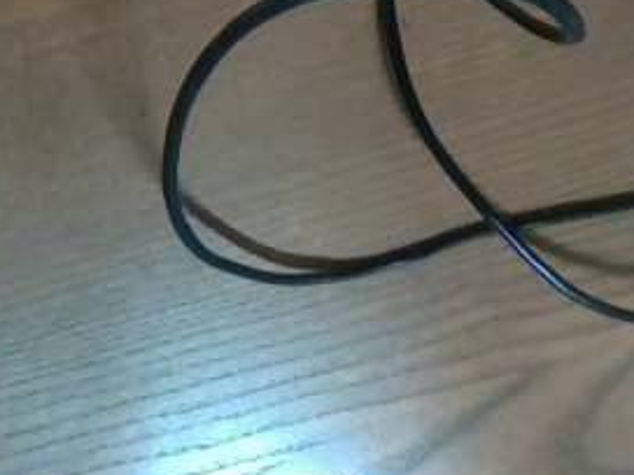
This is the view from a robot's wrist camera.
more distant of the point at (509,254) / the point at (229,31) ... the point at (509,254)
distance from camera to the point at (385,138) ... 289mm
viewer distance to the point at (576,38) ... 309mm
